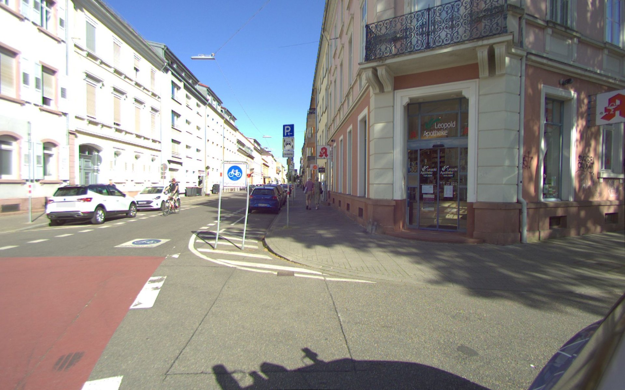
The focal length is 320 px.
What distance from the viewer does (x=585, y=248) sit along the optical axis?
22.7ft

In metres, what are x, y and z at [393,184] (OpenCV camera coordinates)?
(2.26, -0.18, 8.62)

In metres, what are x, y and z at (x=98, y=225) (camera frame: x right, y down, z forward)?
(-7.72, 1.21, 11.91)

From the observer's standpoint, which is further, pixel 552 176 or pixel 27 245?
pixel 552 176

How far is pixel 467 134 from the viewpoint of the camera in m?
8.35

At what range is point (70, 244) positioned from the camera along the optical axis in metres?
8.11

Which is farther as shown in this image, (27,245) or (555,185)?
(555,185)

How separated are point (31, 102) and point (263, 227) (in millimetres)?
12974

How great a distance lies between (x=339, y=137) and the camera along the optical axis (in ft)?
56.4

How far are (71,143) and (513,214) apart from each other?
20874 millimetres

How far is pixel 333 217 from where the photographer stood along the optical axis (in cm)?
1313

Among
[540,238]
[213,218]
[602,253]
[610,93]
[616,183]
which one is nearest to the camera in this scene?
[602,253]

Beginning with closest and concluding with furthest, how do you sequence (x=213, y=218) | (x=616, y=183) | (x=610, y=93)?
(x=610, y=93) → (x=616, y=183) → (x=213, y=218)

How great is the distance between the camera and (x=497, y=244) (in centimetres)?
713

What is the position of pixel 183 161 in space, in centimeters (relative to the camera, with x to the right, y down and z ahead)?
(-1329, -311, 3435)

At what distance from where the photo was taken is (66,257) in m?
6.71

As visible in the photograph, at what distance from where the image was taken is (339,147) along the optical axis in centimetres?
1712

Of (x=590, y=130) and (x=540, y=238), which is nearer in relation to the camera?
(x=540, y=238)

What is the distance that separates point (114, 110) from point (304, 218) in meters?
17.2

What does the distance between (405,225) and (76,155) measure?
1874 cm

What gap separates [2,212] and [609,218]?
2212 cm

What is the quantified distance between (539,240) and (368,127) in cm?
528

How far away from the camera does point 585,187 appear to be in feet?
28.3
